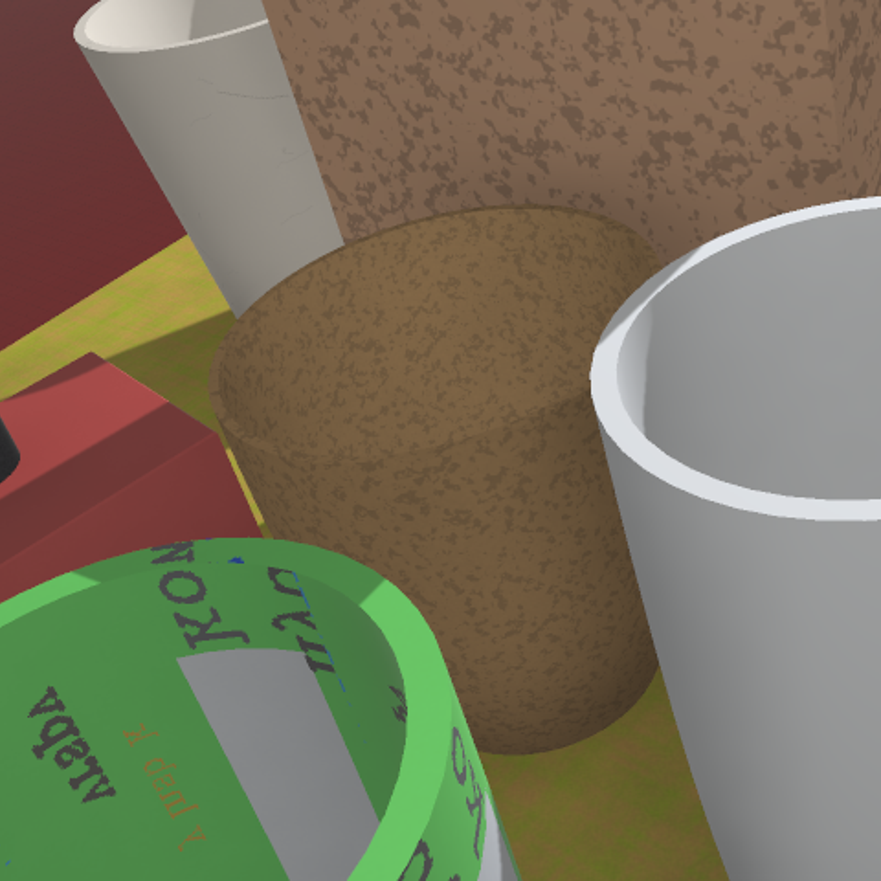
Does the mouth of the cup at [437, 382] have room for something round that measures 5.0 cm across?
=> Yes
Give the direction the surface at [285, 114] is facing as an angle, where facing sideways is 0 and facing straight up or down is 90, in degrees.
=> 7
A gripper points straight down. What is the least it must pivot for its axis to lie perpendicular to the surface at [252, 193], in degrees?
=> 83
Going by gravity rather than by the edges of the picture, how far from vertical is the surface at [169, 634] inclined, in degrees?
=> 0
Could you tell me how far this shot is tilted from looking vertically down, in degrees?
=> 56
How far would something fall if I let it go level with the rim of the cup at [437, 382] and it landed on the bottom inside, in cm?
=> 7.9
